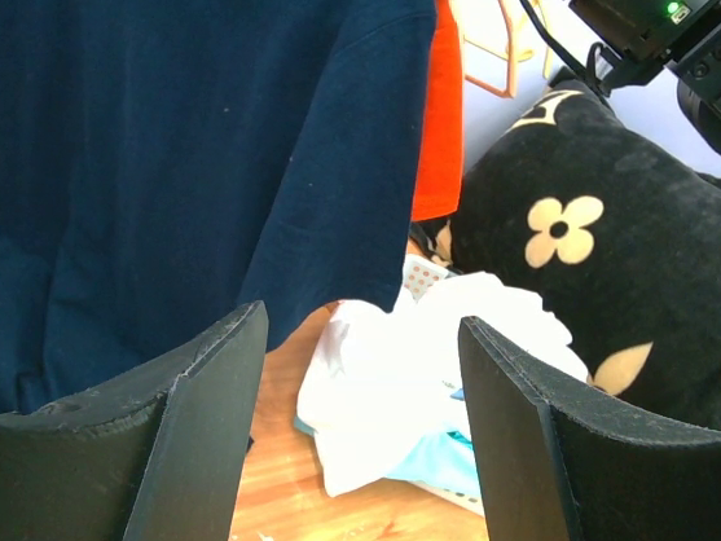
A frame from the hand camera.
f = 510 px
Input: What is the distance between the camera and the spot at pixel <271, 421>? Give it in centimetres. Round it. Format: JSON
Output: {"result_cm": 52}
Input: Estimate how far from the lens the spot at pixel <344, 294> is. Give it in centimetres. Round it. Format: JSON
Output: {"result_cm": 35}
Input: Depth ordering question: the spot at pixel <496, 515> in front of the spot at pixel <619, 353> relative to the camera? Format: JSON
Output: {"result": true}
Input: how much further is the spot at pixel <354, 293> than the spot at pixel <662, 8> from the cam
Give it in centimetres. Round it. Format: JSON
Output: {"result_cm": 13}
Input: Does the gap between the lens and the spot at pixel <436, 528> exceed 30 cm? Format: JSON
Output: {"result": true}
Input: Work out how far the spot at pixel <271, 421> is from the spot at pixel <436, 528>. Give it in centimetres. Round it. Format: JSON
Output: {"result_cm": 20}
Input: What's the 3D distance the spot at pixel <662, 8> to the spot at pixel <344, 294>? Give it in centimetres. Round it. Format: JSON
Output: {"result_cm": 24}
